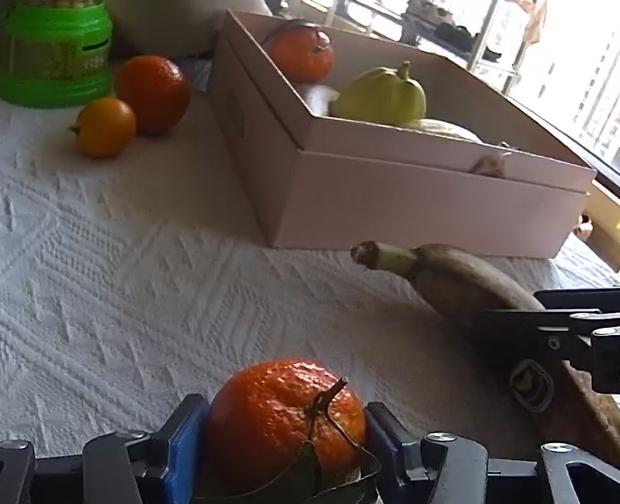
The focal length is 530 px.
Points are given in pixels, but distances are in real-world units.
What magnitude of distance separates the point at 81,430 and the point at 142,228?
109 mm

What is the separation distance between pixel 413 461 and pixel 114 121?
0.23 metres

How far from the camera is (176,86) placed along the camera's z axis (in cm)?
29.2

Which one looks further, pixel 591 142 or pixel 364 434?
pixel 591 142

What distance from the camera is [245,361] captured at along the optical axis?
187mm

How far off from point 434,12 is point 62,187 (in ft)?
6.81

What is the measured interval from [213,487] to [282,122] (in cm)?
17.0

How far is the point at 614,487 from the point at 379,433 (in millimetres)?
58

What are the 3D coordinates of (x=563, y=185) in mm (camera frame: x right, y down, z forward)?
(149, -40, 289)

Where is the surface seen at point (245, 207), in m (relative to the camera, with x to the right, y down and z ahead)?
(-0.033, -0.023, 0.269)

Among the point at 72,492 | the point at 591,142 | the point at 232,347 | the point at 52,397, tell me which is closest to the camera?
the point at 72,492

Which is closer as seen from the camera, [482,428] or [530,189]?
[482,428]

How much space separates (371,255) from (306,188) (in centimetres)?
4.1

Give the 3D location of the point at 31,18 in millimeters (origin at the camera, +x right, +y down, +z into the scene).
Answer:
(-172, -150, 282)

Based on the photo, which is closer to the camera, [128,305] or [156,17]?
[128,305]

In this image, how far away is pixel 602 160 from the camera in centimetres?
189.4

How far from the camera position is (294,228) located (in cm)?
24.4

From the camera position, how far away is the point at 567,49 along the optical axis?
199.3 centimetres

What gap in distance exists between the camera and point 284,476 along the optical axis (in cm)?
10.8

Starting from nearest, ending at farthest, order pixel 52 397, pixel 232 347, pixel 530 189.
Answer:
1. pixel 52 397
2. pixel 232 347
3. pixel 530 189

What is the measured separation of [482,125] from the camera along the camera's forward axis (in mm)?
392

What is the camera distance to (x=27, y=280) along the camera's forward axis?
18.6 cm

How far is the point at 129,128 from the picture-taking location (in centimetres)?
26.8
